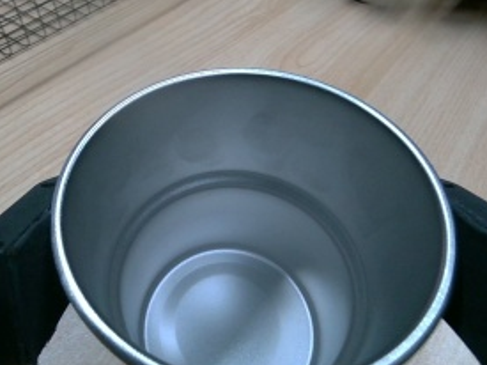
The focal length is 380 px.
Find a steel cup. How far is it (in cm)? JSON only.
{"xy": [252, 231], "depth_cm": 12.6}
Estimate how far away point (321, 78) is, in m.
0.237
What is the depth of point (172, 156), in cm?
10.0
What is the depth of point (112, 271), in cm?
9.4
